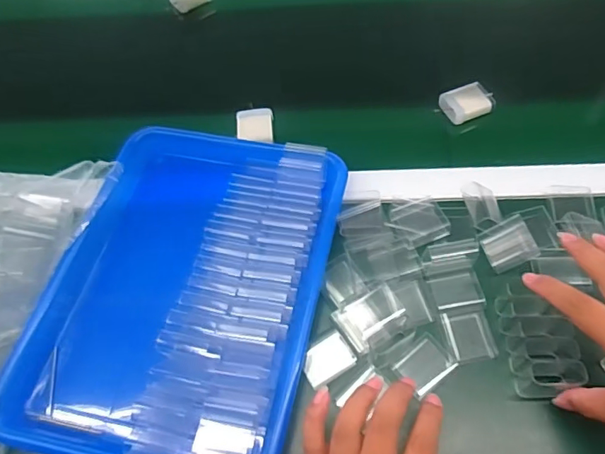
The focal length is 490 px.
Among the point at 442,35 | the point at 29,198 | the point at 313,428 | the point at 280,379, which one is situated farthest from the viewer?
the point at 442,35

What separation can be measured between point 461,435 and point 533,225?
204 mm

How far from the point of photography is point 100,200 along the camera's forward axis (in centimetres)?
50.3

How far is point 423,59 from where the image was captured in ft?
2.856

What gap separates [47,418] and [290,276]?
0.775 feet

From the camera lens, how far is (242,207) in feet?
1.583

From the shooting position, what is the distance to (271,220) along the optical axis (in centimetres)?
48.2

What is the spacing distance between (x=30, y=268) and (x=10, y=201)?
78 mm

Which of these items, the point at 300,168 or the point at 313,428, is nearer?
the point at 313,428

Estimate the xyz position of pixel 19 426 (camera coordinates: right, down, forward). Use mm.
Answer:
(-230, 162, 413)

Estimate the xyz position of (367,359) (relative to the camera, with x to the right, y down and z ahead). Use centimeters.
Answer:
(5.7, 11.5, 42.3)

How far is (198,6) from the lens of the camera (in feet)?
2.353

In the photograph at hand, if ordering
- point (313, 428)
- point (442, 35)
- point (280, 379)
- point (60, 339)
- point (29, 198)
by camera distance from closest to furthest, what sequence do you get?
point (313, 428)
point (280, 379)
point (60, 339)
point (29, 198)
point (442, 35)

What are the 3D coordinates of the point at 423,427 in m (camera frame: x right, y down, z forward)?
(0.086, 0.142, 0.343)

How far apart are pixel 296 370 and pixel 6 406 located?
240mm

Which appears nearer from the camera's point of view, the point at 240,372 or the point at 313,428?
the point at 313,428

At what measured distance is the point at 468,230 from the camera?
18.60 inches

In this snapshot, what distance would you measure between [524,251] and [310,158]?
0.227m

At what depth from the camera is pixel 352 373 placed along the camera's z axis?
0.420m

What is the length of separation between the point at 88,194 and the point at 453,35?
650 millimetres

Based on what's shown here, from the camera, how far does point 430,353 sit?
430 millimetres

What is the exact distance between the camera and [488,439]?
0.383 meters

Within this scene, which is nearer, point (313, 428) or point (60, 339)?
point (313, 428)
